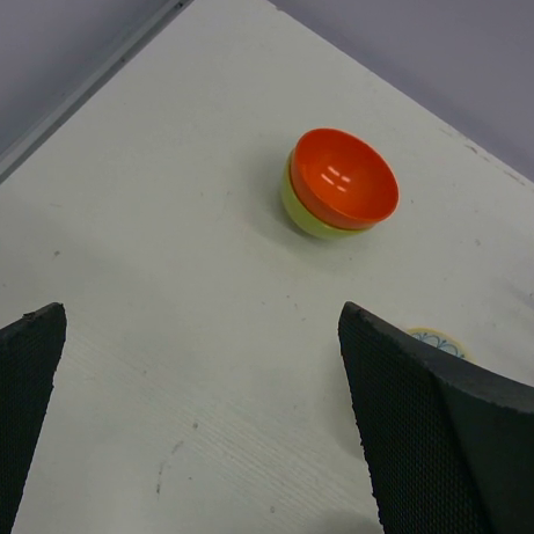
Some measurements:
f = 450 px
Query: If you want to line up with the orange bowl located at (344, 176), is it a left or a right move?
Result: Right.
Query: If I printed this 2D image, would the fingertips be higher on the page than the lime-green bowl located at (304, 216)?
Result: No.
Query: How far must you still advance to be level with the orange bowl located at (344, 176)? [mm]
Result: Around 297 millimeters.
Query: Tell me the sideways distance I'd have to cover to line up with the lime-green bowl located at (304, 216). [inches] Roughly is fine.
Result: Right by 3 inches.
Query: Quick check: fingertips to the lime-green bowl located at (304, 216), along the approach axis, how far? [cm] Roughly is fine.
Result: Around 24 centimeters.
